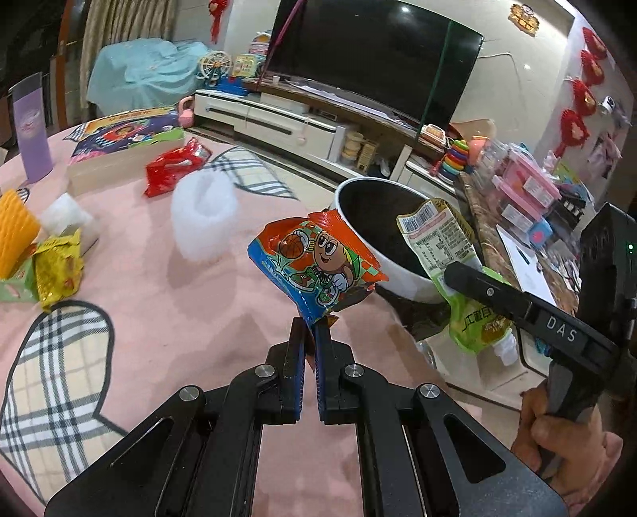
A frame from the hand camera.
<question>Tell me if the surface at (477, 345) is farther away than the surface at (352, 213).</question>
<answer>No</answer>
<question>I'm trying to tell which is farther from the camera, the surface at (388, 195) or the surface at (148, 328).</question>
<answer>surface at (388, 195)</answer>
<question>The surface at (382, 98) and the surface at (126, 382): which is further from the camera?</question>
<answer>surface at (382, 98)</answer>
<question>What depth would a depth sensor at the camera report for the surface at (334, 52), in millimeters? No need to be exact. Leave out the unit.</question>
<answer>1004</answer>
<question>For the log: distance between the surface at (126, 382) and the surface at (388, 195), in millimeters? No need to be exact. Leave out the unit.</question>
<answer>379</answer>
